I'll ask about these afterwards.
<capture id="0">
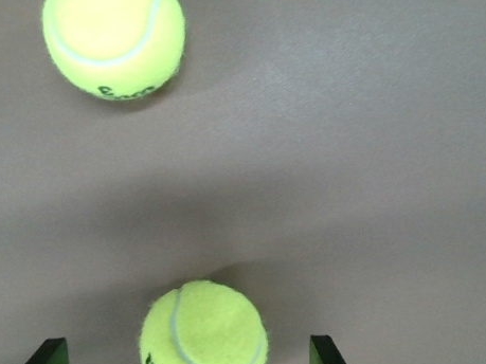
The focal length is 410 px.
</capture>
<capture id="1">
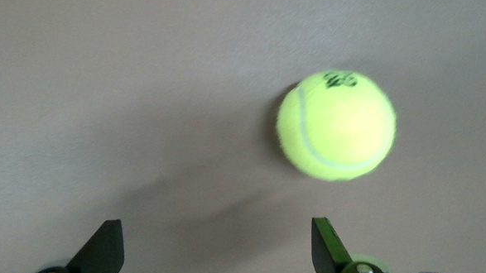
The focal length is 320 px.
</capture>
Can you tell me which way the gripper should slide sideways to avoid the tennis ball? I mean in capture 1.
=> left
